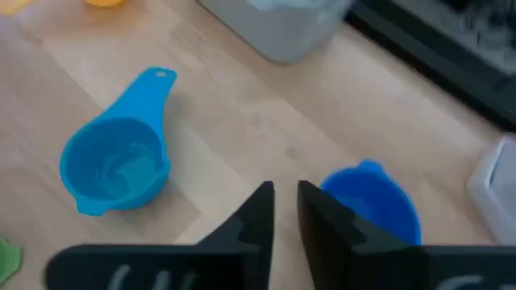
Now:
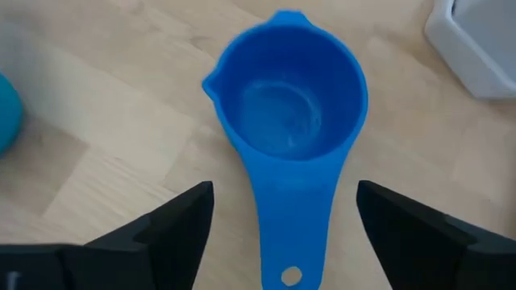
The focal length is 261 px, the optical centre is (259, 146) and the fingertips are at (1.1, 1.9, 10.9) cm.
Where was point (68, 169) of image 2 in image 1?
[184, 226]
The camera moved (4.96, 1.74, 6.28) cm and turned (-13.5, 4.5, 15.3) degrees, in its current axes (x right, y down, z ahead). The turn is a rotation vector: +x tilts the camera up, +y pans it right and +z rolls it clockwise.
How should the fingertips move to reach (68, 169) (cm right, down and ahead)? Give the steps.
In image 1: (184, 226)
Lens distortion: small
Without the rotation = (184, 226) rotated by (13.5, -4.5, -15.3) degrees = (181, 183)
Disparity in x = 181 - 68 = 113 px
Pixels from centre = 181 - 259 = -78 px
Depth = (focal length · move right - pixels from centre · move ahead) / disparity = (261 · 4.96 - (-78) · 6.28) / 113 = (1294.56 - (-489.84)) / 113 = 1784.4 / 113 = 15.8 cm
Right of the camera = (x - centre x) · depth / focal length = (68 - 259) · 15.8 / 261 = -11.6 cm
Down from the camera = (y - centre y) · depth / focal length = (169 - 146) · 15.8 / 261 = 1.4 cm
From the fingertips = (right, down, depth) - fingertips = (-11.6, 1.4, 15.8) - (1.1, 1.9, 10.9) = (-12.7, -0.5, 4.9) cm
If I closed now, would that point be between the fingertips? no
